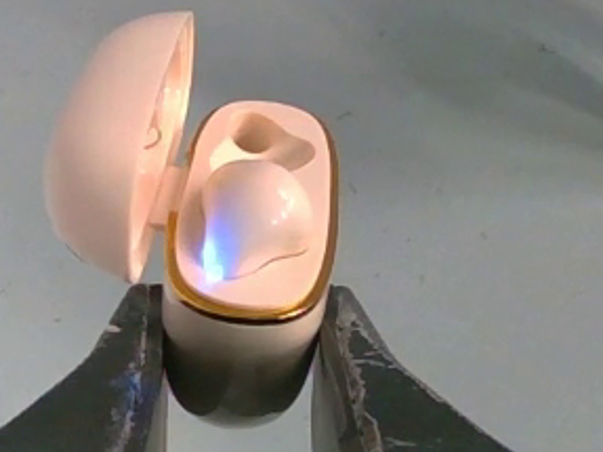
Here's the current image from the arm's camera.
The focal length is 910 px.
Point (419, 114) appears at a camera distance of 430 millimeters.
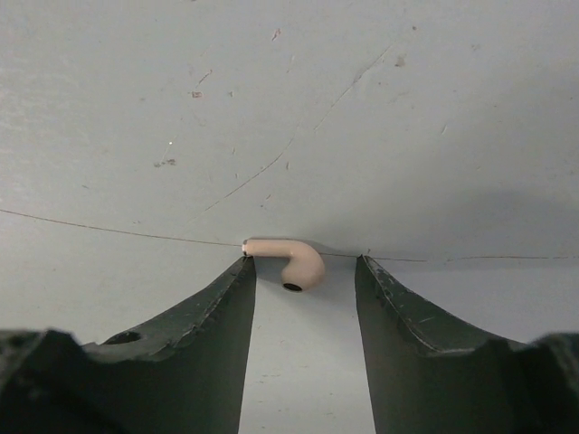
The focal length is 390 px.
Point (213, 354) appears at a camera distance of 79 millimeters.
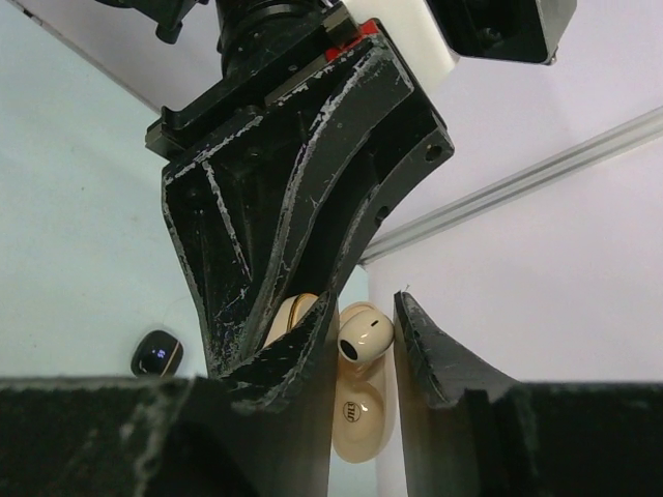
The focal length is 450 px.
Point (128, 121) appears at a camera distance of 570 millimeters.
